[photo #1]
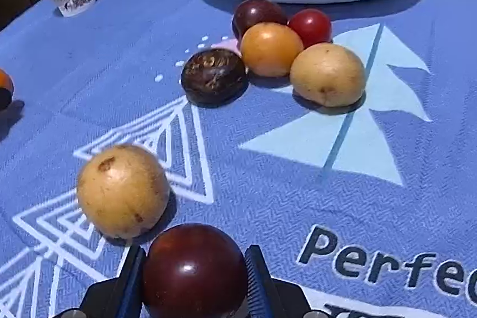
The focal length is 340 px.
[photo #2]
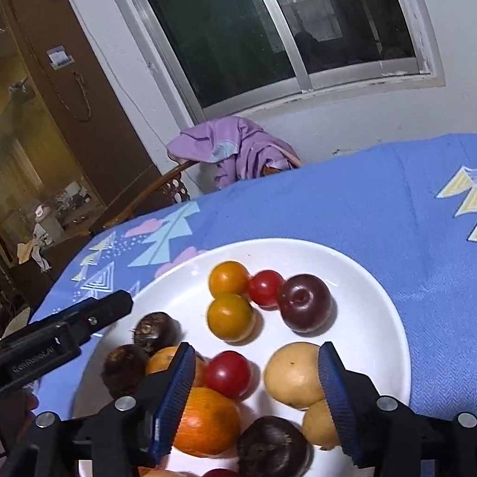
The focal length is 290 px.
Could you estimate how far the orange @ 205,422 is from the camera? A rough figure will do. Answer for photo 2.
Around 5 inches.
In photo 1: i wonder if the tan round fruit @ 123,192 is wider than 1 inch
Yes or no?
Yes.
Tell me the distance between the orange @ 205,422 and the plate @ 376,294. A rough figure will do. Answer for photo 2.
approx 5 inches
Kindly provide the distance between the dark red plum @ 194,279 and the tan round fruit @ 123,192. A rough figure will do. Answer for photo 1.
I'd say 2 inches.
